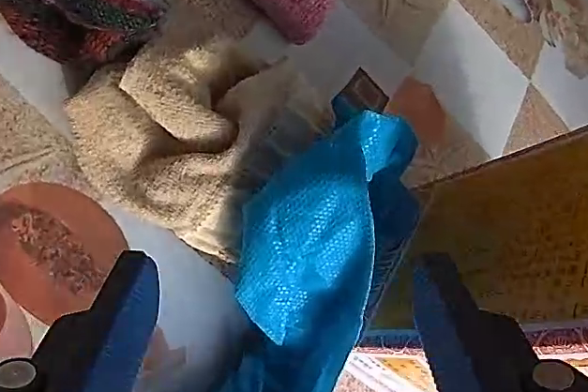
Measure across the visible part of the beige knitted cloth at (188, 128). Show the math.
Real size ≈ 6.1 cm
Edges: (129, 210), (244, 52)
Size in pixels = √((244 − 129)² + (210 − 52)²) = 195 px
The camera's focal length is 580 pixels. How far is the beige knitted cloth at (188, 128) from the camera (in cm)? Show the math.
Distance from the camera = focal length × real size / size in pixels = 580 × 6.1 / 195 = 18.1 cm
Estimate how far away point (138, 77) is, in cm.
16.5
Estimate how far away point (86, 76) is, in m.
0.180
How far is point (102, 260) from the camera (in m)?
0.172
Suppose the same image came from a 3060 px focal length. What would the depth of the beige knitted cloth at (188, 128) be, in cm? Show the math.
Distance from the camera = focal length × real size / size in pixels = 3060 × 6.1 / 195 = 95.7 cm
